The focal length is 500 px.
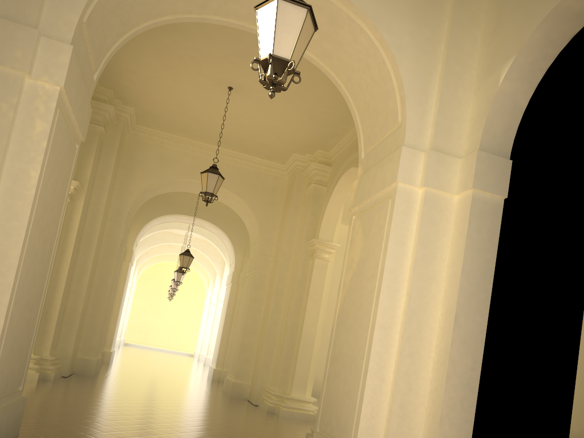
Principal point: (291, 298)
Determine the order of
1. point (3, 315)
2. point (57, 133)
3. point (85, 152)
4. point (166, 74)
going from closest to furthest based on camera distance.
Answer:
point (3, 315)
point (57, 133)
point (166, 74)
point (85, 152)

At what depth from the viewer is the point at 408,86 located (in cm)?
576

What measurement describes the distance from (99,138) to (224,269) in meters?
15.9

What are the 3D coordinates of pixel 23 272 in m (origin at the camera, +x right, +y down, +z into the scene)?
(-2.59, -0.25, 4.81)

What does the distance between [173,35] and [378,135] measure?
187 inches

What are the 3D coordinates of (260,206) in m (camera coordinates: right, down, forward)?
(-0.89, -2.59, 13.98)

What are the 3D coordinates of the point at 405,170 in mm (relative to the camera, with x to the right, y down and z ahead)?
(1281, -1447, 5652)

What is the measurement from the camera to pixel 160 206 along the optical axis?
17673 mm

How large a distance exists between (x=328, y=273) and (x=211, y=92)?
4.96 m

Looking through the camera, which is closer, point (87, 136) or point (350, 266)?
point (350, 266)

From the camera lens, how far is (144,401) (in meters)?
10.0

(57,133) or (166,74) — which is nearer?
(57,133)

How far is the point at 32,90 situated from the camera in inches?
185

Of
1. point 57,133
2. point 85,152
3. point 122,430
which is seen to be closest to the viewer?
point 57,133

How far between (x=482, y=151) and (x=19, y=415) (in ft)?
19.4

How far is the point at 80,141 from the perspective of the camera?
606 centimetres

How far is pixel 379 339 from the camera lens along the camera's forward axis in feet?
18.0

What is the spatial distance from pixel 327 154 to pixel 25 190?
29.7ft

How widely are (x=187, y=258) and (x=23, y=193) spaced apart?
1145cm

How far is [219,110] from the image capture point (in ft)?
37.4

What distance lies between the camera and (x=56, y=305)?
10848mm

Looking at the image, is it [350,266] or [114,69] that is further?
[114,69]

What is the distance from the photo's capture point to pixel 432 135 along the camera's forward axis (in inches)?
226
